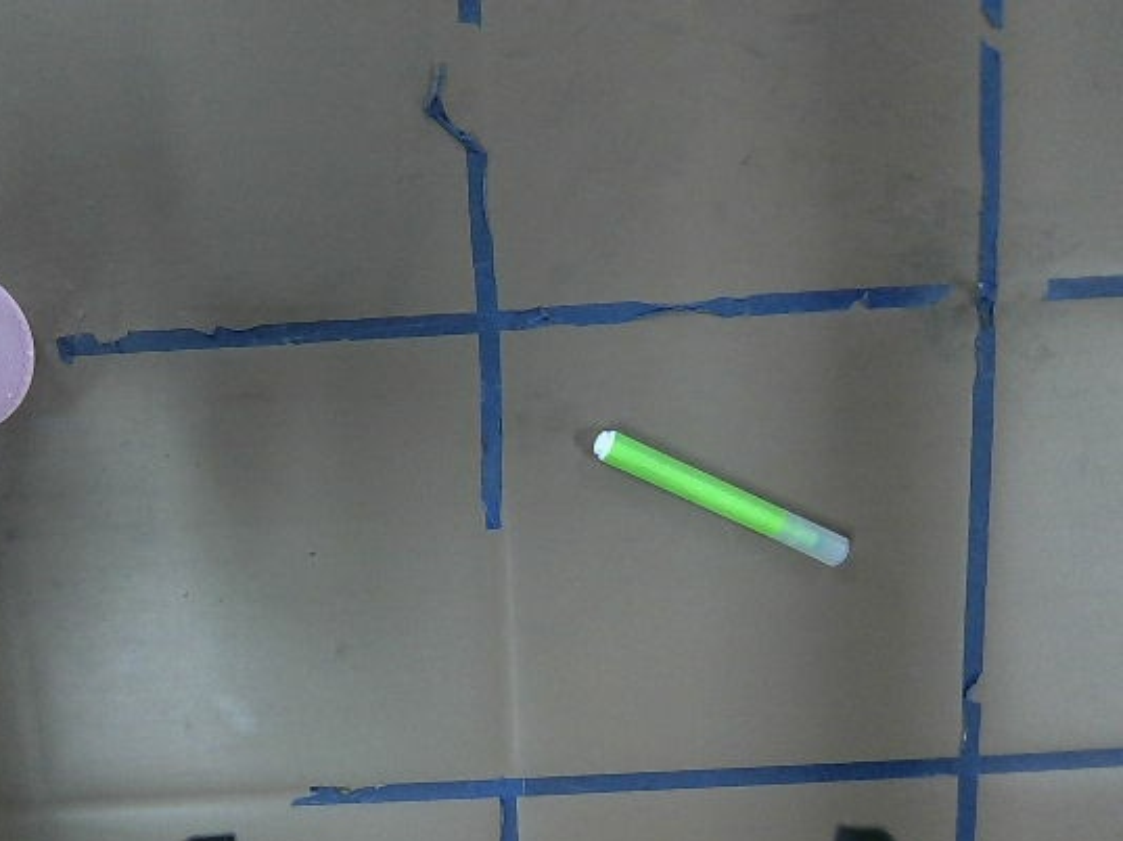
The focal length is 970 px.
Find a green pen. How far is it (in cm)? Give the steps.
Location: (617, 450)
Opposite edges: (597, 441), (845, 554)
Size in pixels = √((845 − 597)² + (554 − 441)²) = 273 px
Actual size ≈ 13.3 cm
Depth = focal length × actual size / size in pixels = 970 × 13.3 / 273 = 47.3 cm
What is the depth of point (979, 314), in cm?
46.2
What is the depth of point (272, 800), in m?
0.51
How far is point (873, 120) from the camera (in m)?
0.45
